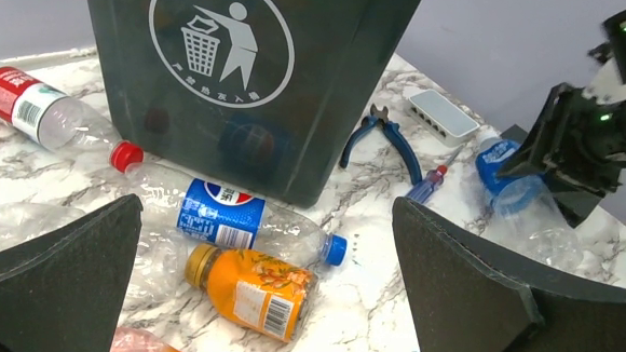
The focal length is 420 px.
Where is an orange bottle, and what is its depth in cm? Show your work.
Position in the image: (261, 293)
Edges: (186, 264), (307, 310)
Size in pixels = √((307 − 186)² + (310 − 264)²) = 129 px
Physical size ≈ 11.7 cm
Distance from the camera = focal length × physical size ÷ size in pixels = 420 × 11.7 ÷ 129 = 38.1 cm
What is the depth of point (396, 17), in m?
0.30
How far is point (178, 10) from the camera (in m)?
0.35
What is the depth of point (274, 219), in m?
0.42
